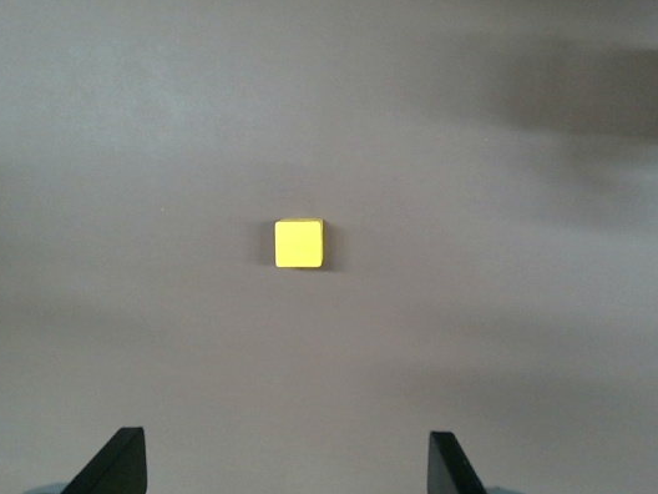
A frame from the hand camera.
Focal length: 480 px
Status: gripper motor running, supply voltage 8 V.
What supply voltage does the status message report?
8 V

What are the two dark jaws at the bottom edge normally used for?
Gripping and holding objects

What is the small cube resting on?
The cube is on a plain grey surface.

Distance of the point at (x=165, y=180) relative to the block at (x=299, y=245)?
~18.1 cm.

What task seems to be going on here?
The gripper seems to be getting ready to pick up a small block.

